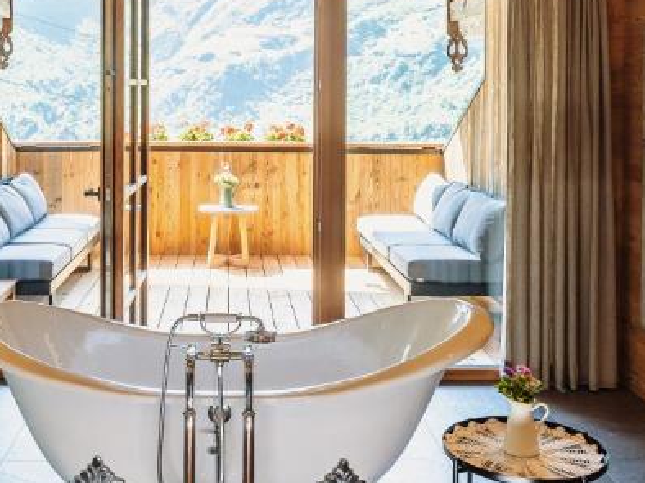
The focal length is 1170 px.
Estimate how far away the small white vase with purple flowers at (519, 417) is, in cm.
309.0
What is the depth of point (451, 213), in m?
6.59
